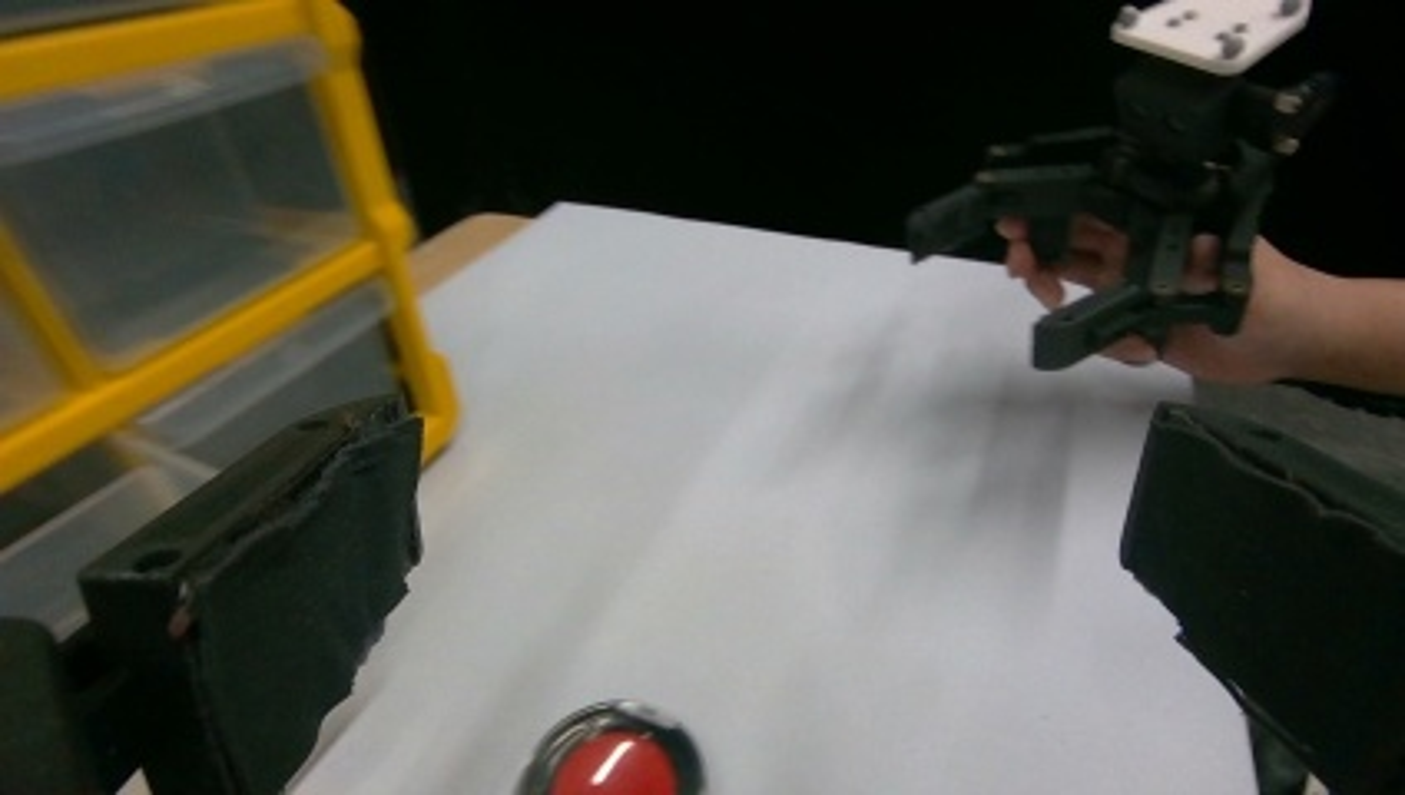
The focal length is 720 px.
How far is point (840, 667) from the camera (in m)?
0.275
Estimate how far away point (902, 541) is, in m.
0.325
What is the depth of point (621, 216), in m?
0.621
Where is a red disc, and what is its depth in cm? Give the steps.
Position in the image: (618, 763)
Endpoints: (561, 763), (671, 763)
Span in the image = 671 - 561 = 110 px
Real span ≈ 3.7 cm
Depth = focal length * real span / span in the image = 720 * 3.7 / 110 = 24.2 cm
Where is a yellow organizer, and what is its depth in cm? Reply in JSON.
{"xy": [207, 223], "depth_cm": 24.9}
